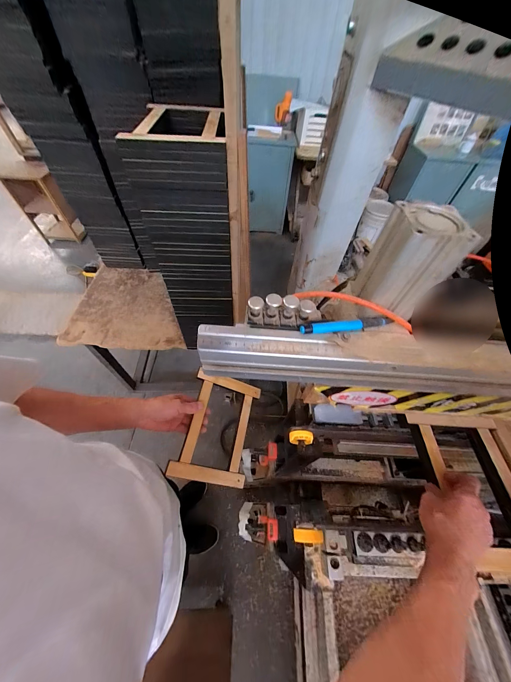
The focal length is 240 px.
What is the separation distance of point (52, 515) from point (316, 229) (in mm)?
857

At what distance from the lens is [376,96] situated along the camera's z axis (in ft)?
1.564

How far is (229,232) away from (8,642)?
22.93 inches

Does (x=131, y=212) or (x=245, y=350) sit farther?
(x=131, y=212)

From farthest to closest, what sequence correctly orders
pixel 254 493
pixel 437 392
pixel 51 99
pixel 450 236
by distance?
pixel 254 493 > pixel 51 99 > pixel 437 392 > pixel 450 236

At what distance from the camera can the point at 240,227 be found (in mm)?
535

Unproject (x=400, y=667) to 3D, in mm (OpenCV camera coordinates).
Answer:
(136, 305, 220)

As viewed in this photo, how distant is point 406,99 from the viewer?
0.478 m

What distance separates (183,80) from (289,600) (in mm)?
1966

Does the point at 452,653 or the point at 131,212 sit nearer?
the point at 452,653

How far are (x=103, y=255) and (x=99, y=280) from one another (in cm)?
13.3

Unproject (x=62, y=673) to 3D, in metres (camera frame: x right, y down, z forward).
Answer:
(-0.115, 0.198, 0.140)

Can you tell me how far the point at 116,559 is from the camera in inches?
9.01

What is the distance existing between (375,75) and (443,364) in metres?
0.577

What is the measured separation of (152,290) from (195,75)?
2.594ft

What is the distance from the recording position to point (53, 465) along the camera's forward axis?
0.720 ft

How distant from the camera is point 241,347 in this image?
29.0 centimetres

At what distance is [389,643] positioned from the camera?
237 millimetres

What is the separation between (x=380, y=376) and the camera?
1.065 ft

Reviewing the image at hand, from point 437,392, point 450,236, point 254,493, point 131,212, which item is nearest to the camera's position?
point 450,236

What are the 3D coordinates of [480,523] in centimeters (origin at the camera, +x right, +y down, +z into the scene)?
(31.2, 25.3, 32.6)

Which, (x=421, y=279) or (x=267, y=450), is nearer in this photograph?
(x=421, y=279)

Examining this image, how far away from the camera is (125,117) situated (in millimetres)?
760
